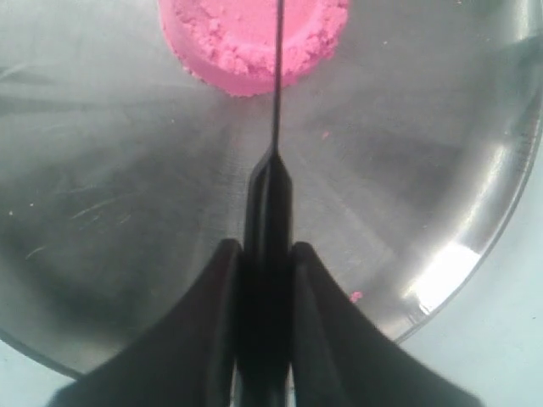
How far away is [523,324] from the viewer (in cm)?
22.6

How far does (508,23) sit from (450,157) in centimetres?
6.5

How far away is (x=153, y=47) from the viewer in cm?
15.2

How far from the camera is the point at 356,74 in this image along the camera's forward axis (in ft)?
0.567

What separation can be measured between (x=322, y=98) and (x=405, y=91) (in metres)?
0.037

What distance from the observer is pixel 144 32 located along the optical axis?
0.495 feet

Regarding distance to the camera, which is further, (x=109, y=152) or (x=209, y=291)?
(x=109, y=152)

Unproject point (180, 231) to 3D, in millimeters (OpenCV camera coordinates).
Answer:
(-35, 18, 163)

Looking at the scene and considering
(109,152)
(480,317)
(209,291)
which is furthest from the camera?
(480,317)

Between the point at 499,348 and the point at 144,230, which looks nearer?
the point at 144,230

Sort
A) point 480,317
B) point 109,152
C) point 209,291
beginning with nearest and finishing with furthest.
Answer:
point 209,291 → point 109,152 → point 480,317

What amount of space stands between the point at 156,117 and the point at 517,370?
0.232 m

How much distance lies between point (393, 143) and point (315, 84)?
4.3 cm

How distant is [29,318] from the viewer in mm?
149

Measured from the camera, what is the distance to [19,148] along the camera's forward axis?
0.482 ft

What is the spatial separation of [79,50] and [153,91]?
0.028m

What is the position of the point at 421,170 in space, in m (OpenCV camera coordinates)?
(0.066, -0.006, 0.185)

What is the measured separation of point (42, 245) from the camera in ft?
0.496

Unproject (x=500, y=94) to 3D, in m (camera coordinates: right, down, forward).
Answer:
(0.103, -0.041, 0.190)

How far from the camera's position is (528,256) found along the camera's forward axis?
224 millimetres

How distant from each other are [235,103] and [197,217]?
47 mm

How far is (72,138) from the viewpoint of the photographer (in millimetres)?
151
